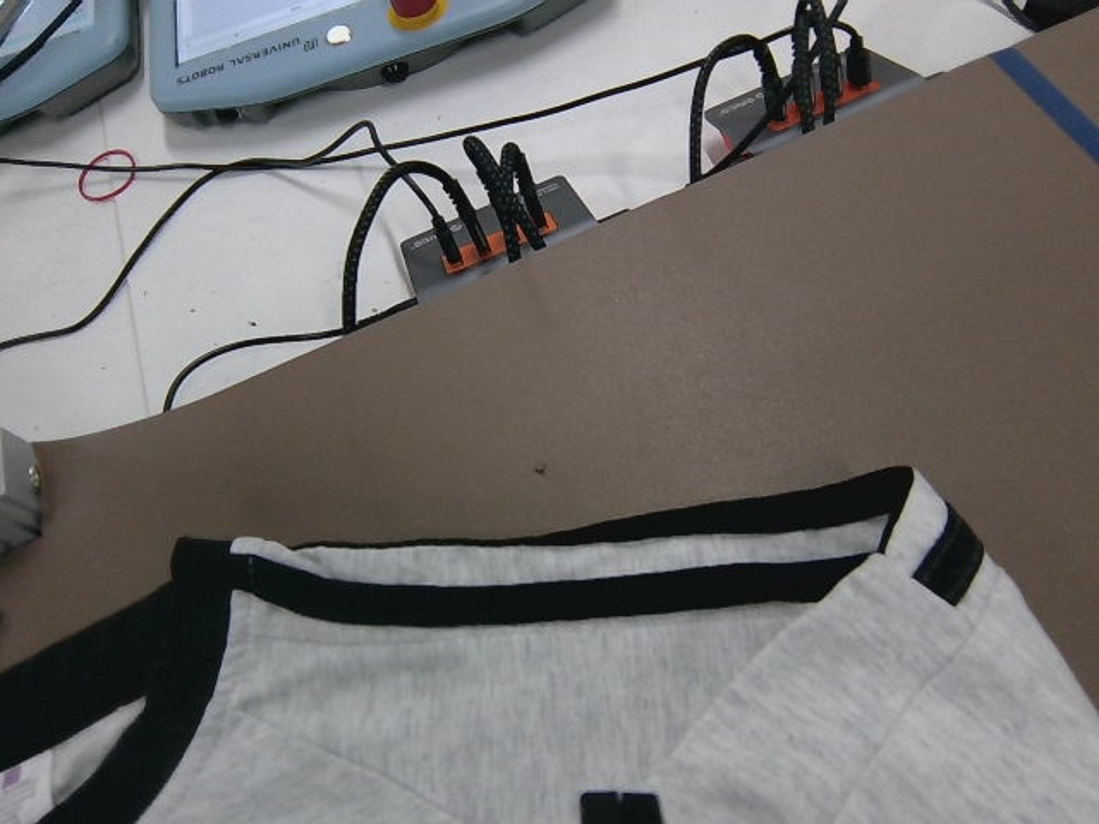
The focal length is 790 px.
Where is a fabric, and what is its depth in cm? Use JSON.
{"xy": [514, 723], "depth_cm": 21.1}
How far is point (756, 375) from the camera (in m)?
0.25
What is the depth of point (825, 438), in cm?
23.7
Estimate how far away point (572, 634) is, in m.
0.22
